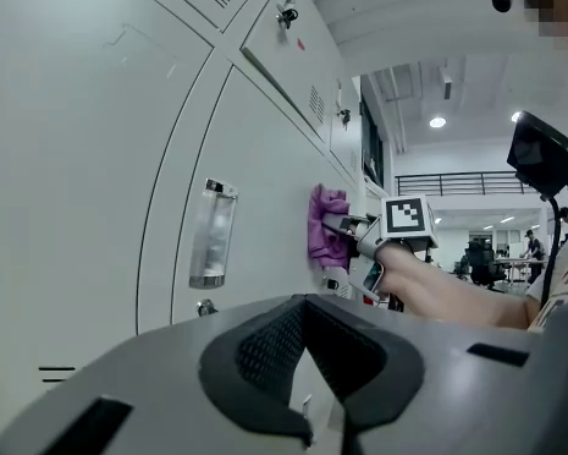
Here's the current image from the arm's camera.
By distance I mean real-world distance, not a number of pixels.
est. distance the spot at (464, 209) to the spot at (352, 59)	5.85m
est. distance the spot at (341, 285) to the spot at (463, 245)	7.24m
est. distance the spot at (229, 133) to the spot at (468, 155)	7.12m
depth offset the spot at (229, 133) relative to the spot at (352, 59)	-0.92m
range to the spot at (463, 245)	4.67m
